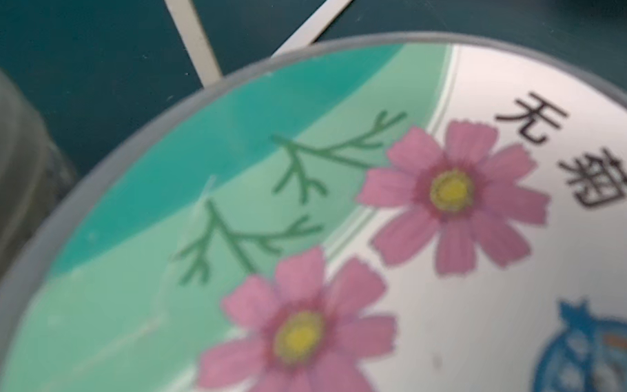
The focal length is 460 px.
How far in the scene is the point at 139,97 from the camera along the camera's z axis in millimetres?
230

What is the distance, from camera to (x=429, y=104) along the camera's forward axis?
0.093 metres

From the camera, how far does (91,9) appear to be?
28.9cm

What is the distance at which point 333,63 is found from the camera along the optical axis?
0.345ft

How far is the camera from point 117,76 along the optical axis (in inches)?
9.51

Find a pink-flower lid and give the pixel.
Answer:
(408, 315)

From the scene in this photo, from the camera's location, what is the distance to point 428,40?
0.102 meters

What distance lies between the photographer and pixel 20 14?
296mm

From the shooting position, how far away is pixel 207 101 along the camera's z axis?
0.103 metres
